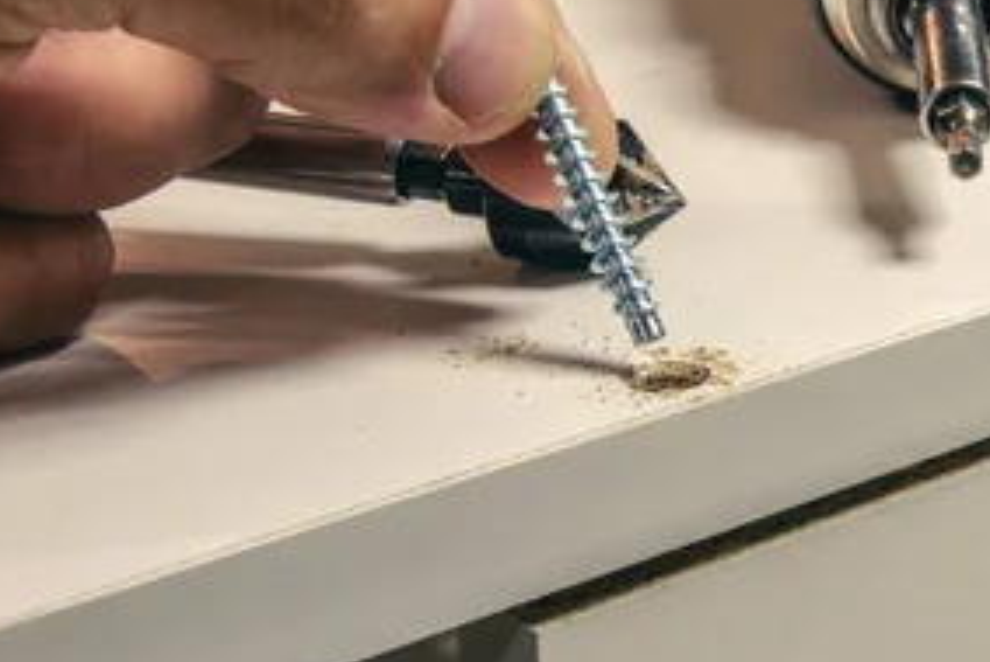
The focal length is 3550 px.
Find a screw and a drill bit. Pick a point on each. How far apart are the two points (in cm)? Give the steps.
Screw: at (585, 187), depth ≈ 40.3 cm
Drill bit: at (439, 183), depth ≈ 43.5 cm
Difference across the image ≈ 2.2 cm
Depth difference = 43.5 - 40.3 = 3.2 cm
Distance = √(difference across the image² + depth difference²) = √(2.2² + 3.2²) = 3.9 cm
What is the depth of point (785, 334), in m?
0.403
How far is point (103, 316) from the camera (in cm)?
40.7
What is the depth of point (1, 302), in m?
0.393
